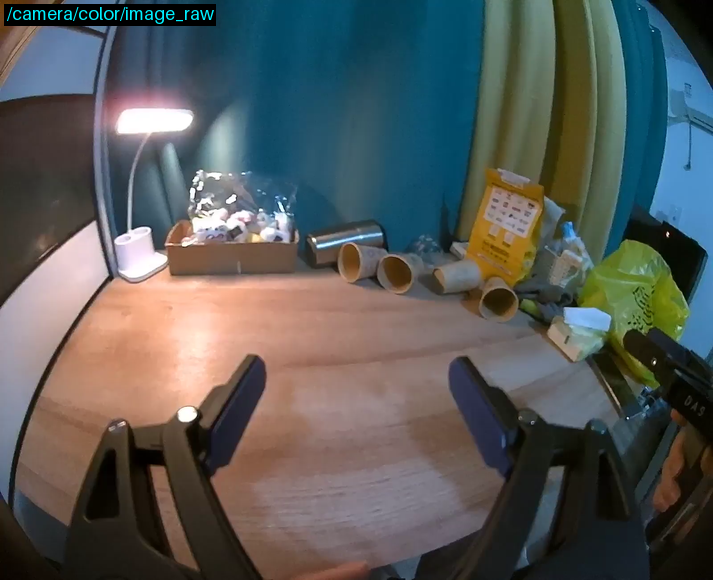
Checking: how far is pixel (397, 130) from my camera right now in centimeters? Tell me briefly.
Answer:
Along the camera's viewing axis, pixel (397, 130) is 51.4 cm out.
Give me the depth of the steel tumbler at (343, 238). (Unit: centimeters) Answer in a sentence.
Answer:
The steel tumbler at (343, 238) has a depth from the camera of 52.9 cm.
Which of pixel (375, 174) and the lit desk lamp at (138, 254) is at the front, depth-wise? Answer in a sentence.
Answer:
In the comparison between pixel (375, 174) and the lit desk lamp at (138, 254), the closer to the camera is the lit desk lamp at (138, 254).
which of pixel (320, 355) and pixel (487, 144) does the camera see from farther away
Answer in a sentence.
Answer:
Given pixel (320, 355) and pixel (487, 144), the farther one from the lens is pixel (487, 144).
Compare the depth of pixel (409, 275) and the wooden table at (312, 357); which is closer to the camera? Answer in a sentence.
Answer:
Comparing pixel (409, 275) and the wooden table at (312, 357), the smaller distance from the camera belongs to the wooden table at (312, 357).
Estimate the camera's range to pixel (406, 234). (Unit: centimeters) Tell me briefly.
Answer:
The depth at pixel (406, 234) is 66.4 cm.
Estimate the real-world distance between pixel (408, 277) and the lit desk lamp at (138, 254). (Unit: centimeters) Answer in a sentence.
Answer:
Between pixel (408, 277) and the lit desk lamp at (138, 254), the distance is 53.1 cm.
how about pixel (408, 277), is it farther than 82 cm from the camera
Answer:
No
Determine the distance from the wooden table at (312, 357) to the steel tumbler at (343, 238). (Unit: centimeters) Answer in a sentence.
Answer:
The vector from the wooden table at (312, 357) to the steel tumbler at (343, 238) has a length of 26.9 cm.
